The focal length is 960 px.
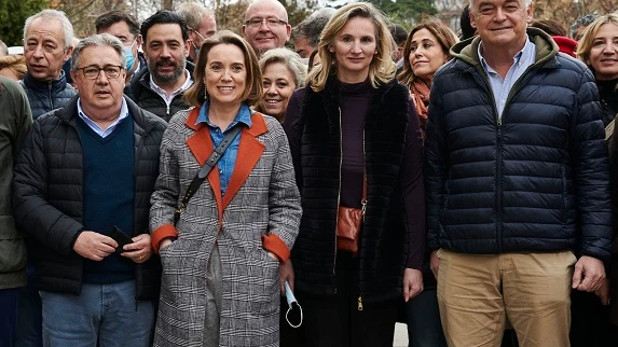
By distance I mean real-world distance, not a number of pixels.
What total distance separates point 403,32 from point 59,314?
384cm

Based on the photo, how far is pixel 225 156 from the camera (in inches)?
184

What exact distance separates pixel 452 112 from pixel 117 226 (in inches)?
68.0

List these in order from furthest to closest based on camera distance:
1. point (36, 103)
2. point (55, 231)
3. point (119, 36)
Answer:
point (119, 36) → point (36, 103) → point (55, 231)

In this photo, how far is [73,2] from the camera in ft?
81.1

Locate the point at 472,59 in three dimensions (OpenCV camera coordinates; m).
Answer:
(0.78, -0.54, 4.70)

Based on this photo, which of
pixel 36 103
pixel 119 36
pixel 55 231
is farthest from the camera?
pixel 119 36

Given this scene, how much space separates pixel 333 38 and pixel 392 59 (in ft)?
1.02

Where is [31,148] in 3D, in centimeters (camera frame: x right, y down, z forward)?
(-137, -13, 468)

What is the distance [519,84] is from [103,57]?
6.58ft

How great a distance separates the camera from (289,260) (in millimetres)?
4852

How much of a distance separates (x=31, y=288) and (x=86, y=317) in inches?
24.2

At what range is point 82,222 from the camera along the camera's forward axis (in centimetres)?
465

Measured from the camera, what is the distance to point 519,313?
4605mm

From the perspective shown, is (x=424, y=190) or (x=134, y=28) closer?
(x=424, y=190)

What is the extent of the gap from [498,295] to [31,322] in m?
2.48

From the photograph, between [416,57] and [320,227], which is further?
[416,57]

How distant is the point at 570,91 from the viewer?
458cm

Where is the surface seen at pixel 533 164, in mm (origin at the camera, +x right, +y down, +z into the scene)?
(1030, -40, 4515)

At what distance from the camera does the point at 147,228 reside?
15.6 feet

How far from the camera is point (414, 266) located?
4.78 meters

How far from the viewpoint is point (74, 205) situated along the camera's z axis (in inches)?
183
